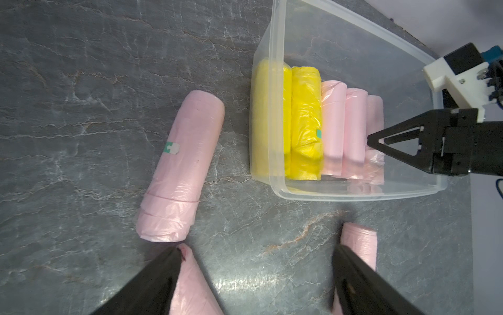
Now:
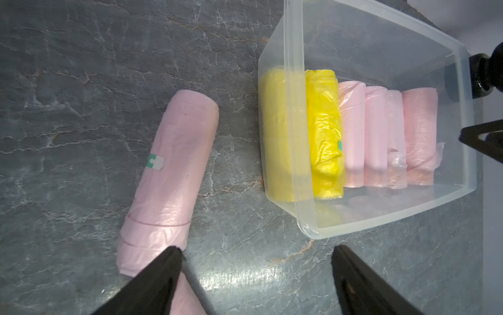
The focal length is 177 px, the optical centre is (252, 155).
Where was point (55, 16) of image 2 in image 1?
[93, 29]
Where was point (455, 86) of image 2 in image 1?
[432, 94]
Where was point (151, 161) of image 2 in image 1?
[168, 147]
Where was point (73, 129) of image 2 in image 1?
[103, 120]
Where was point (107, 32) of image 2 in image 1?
[133, 42]
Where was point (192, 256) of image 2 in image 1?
[197, 236]
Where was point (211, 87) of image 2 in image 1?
[218, 90]
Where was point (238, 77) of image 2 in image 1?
[241, 82]
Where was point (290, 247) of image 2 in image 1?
[285, 235]
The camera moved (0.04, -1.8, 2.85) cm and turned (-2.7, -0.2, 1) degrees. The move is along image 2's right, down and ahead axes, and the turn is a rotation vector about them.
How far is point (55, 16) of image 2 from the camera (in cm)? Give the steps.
In image 1: (93, 29)
Lens distortion: small, but non-square pixels can throw off triangulation
Estimated depth ≈ 15.1 cm
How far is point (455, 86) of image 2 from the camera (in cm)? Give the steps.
In image 1: (432, 94)
Lens distortion: small
Corrected for the turn = (432, 94) rotated by (2.7, 0.2, -1) degrees = (435, 81)
Parallax in x = 435 - 455 = -20 px
Pixels from centre = 435 - 252 = 183 px
Depth = (focal length · move right - pixels from centre · move ahead) / parallax = (177 · 0.04 - 183 · 2.85) / (-20) = (7.08 - 521.55) / (-20) = -514.47 / (-20) = 25.7 cm
